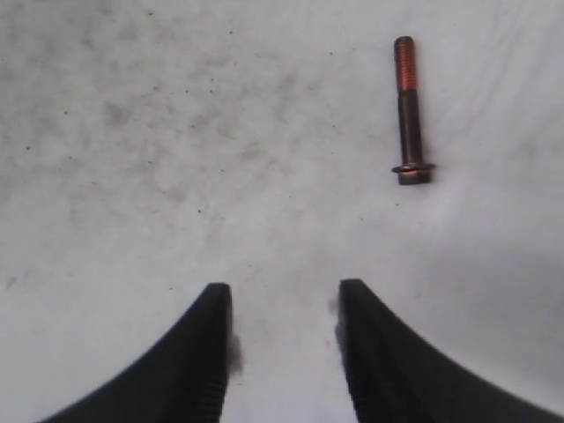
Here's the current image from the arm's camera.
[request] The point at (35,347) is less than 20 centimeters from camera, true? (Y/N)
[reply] N
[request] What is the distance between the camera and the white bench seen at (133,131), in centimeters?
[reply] 27
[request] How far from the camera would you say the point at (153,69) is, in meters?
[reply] 0.26
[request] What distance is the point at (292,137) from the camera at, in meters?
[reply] 0.24
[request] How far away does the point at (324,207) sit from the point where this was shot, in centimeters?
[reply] 24
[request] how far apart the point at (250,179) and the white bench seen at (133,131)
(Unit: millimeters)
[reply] 81
